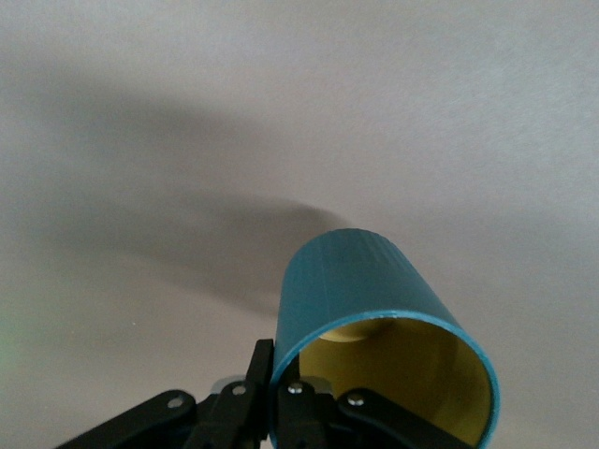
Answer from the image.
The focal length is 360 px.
Is a dark teal cup visible? Write 1 for yes and 0 for no.
1
Distance of the spot at pixel (469, 385) from camera < 26 centimetres? Write 1 for yes and 0 for no.
1
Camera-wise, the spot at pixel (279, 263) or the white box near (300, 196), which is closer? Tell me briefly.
The camera can't see the white box from here.
